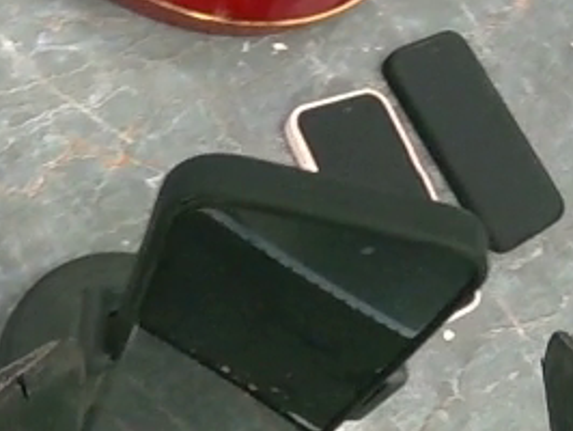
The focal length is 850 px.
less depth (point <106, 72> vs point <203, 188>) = point <203, 188>
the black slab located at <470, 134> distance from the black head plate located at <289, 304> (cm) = 38.4
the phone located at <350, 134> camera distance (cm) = 50.8
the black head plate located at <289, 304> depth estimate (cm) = 19.4
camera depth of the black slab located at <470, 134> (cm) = 55.2
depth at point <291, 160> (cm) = 49.6
